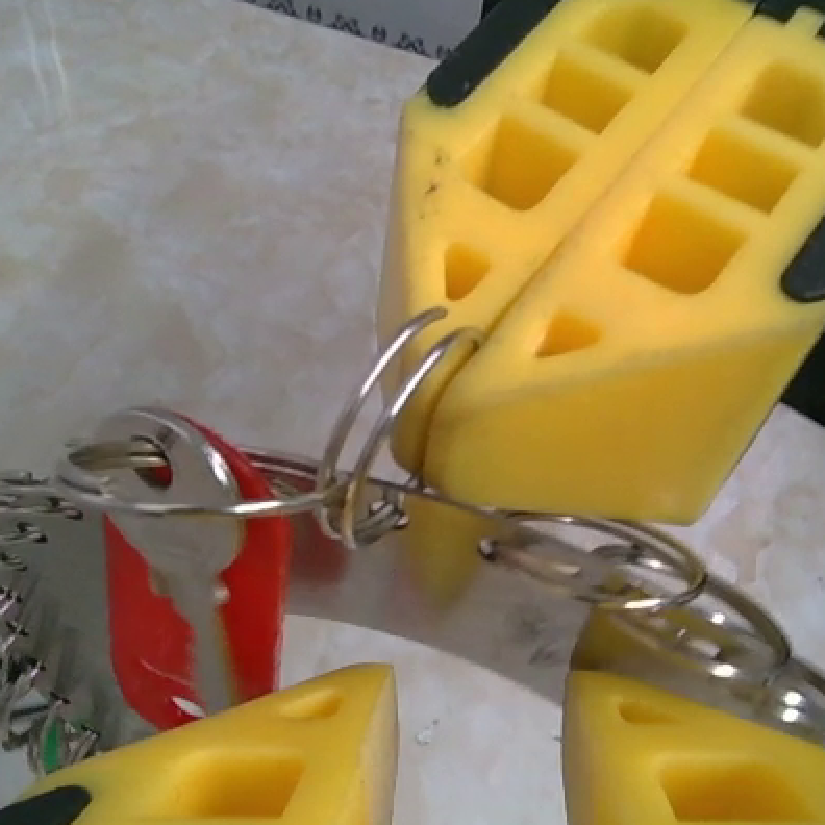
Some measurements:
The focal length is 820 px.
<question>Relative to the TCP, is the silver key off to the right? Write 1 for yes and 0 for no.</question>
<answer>0</answer>
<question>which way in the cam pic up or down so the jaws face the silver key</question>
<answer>up</answer>
